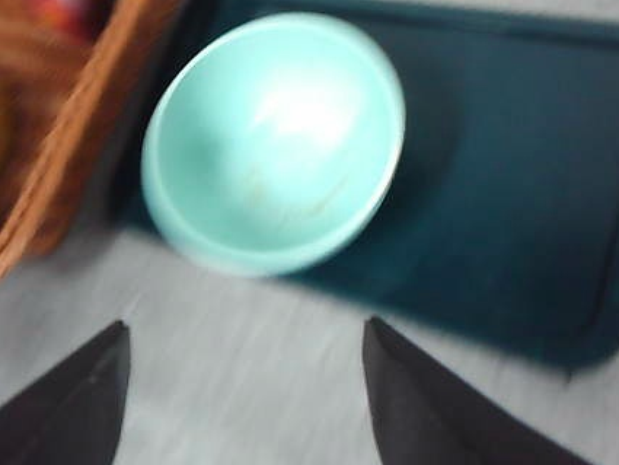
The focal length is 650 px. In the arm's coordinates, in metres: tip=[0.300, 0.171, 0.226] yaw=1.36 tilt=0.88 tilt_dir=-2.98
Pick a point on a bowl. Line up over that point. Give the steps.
Bowl: pixel (274, 142)
Where the gripper would land: (424, 428)
Offset right in the image: about -0.062 m
Offset up in the image: about 0.145 m
Image right, in the arm's axes = (cos(yaw), sin(yaw)) = (cos(1.36), sin(1.36)) = (0.209, 0.978)
Image up, in the arm's axes = (-sin(yaw), cos(yaw)) = (-0.978, 0.209)
Move = offset right * image right + offset up * image up = -0.062 * (0.209, 0.978) + 0.145 * (-0.978, 0.209) = (-0.155, -0.030) m
Target = tip + move = (0.300, 0.171) + (-0.155, -0.030) = (0.145, 0.141) m
Length of the move = sqrt((-0.155)^2 + (-0.030)^2) = 0.158 m
Lined up before the move (within 0.02 m)? 0.158 >= 0.02, so no
